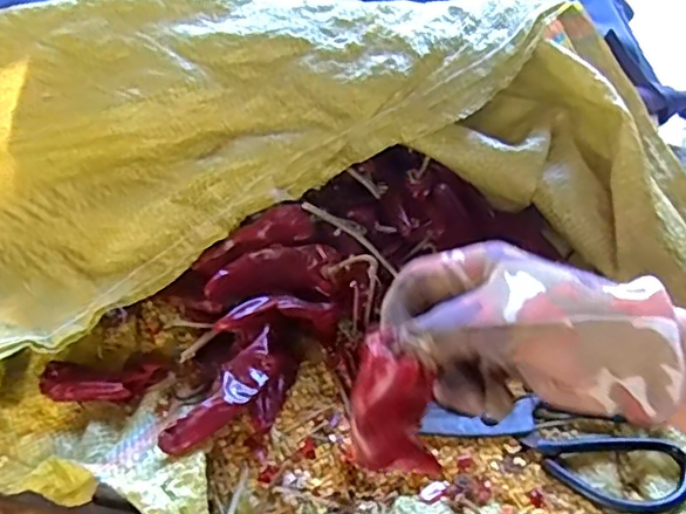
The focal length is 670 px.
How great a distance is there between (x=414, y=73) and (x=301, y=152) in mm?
91

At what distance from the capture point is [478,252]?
32.0 centimetres

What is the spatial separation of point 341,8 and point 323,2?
0.014 meters

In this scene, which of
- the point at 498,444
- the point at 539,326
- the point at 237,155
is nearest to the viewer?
the point at 539,326

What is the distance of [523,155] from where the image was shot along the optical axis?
1.476 feet

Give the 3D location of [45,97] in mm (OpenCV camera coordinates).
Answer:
(-209, -112, 474)

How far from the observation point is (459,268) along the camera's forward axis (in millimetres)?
318

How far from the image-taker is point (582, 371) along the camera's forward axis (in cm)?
28.6

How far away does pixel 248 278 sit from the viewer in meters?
0.448

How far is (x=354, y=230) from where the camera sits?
452 millimetres

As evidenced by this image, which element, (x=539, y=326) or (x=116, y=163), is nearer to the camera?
(x=539, y=326)

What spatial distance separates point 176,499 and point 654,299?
0.255 m

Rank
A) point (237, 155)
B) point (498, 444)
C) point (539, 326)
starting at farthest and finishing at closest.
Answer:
point (237, 155), point (498, 444), point (539, 326)

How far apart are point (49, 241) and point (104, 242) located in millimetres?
48

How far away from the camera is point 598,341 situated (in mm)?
279

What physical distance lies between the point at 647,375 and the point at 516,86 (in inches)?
11.85

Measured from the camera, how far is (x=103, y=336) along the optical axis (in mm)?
490

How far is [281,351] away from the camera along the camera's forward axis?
0.456 m

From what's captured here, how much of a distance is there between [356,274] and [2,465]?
0.820ft

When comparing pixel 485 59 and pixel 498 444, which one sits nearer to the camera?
pixel 498 444

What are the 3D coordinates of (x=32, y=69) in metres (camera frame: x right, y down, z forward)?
(-0.220, -0.133, 0.479)

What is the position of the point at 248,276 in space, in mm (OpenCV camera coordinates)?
(-63, 13, 448)

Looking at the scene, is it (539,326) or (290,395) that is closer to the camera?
(539,326)
